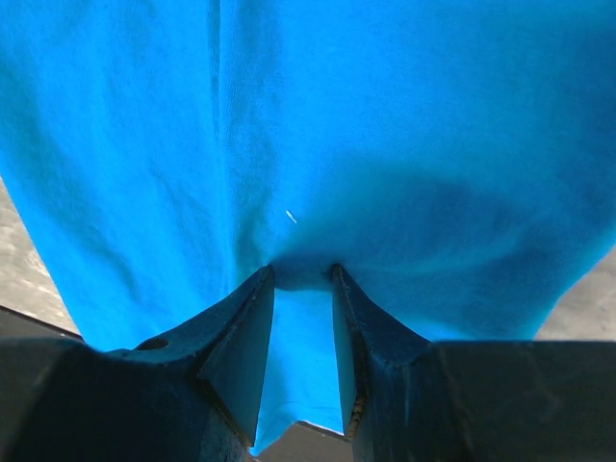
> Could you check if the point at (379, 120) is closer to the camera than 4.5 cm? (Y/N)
N
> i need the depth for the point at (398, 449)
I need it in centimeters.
~4.4 cm
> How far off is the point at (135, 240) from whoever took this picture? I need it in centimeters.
~15.8 cm
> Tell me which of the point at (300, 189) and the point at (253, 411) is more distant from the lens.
the point at (300, 189)
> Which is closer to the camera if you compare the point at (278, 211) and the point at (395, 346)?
the point at (395, 346)
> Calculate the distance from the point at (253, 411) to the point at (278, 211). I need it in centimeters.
~6.3 cm
